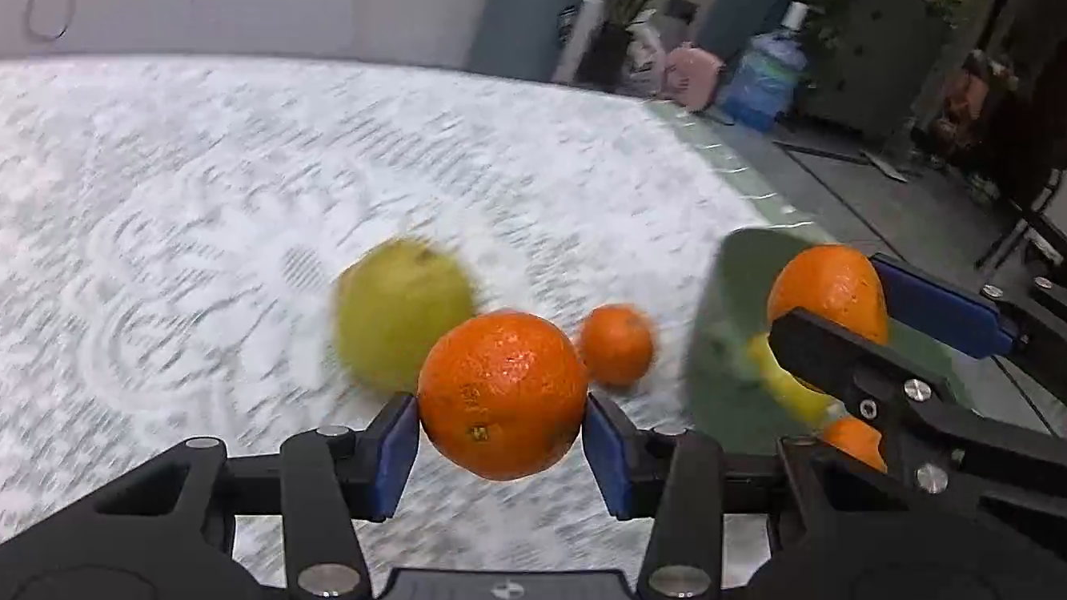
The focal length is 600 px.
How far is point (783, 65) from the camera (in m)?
2.180
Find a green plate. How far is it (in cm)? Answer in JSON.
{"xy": [724, 323], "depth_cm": 24.5}
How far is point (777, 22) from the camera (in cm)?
240.0
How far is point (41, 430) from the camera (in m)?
0.182
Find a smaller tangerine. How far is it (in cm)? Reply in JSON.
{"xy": [616, 344], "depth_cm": 29.6}
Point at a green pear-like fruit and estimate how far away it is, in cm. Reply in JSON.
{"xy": [400, 311], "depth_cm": 22.8}
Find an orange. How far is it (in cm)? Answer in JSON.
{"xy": [504, 395], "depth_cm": 14.1}
